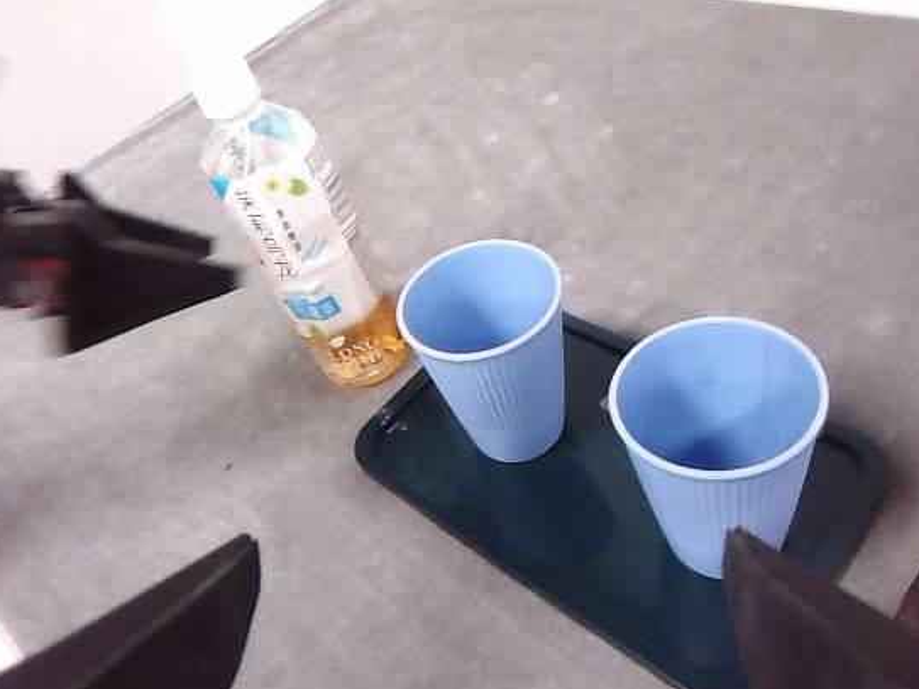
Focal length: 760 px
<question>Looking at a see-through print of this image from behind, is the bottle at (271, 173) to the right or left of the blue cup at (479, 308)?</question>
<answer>right</answer>
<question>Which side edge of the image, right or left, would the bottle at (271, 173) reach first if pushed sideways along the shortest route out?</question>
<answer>left</answer>
